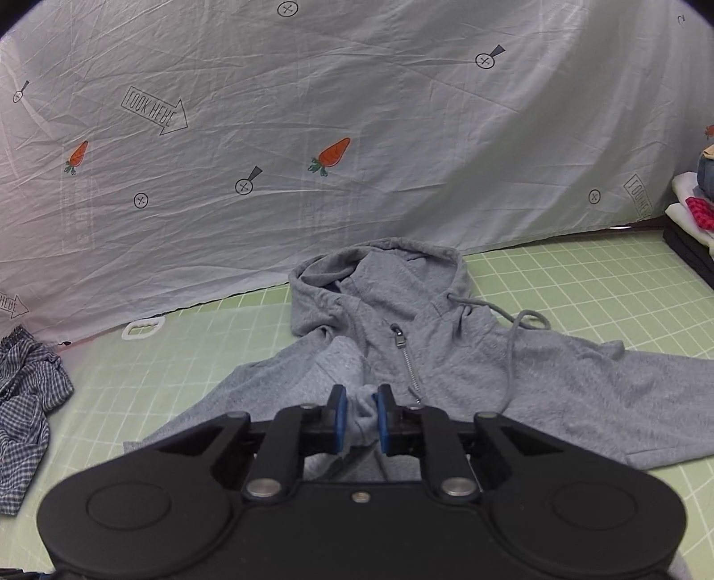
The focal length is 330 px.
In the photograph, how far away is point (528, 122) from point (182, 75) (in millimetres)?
523

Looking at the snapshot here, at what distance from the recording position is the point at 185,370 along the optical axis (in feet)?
1.231

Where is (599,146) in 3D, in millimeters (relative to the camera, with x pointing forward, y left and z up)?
(395, -382, 269)

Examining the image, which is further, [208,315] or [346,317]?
[208,315]

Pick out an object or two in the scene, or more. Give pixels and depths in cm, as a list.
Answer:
- white carrot-print sheet (313,134): 43.3 cm

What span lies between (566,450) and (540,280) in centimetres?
41.8

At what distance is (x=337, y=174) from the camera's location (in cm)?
46.8

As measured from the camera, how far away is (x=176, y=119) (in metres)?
0.391

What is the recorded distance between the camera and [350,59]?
14.41 inches

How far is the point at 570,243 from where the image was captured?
49.4cm

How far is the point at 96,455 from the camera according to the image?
0.269m

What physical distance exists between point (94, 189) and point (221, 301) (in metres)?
0.324

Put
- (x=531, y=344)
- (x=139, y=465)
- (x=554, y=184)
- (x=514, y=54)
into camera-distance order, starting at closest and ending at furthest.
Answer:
(x=139, y=465) → (x=531, y=344) → (x=514, y=54) → (x=554, y=184)

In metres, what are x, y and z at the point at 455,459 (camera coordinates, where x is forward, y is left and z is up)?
(0.066, -0.020, -0.033)

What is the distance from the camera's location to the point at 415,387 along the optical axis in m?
0.298

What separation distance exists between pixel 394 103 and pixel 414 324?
31.3cm

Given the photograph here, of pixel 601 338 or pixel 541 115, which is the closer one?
pixel 601 338

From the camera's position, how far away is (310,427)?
3.61 inches
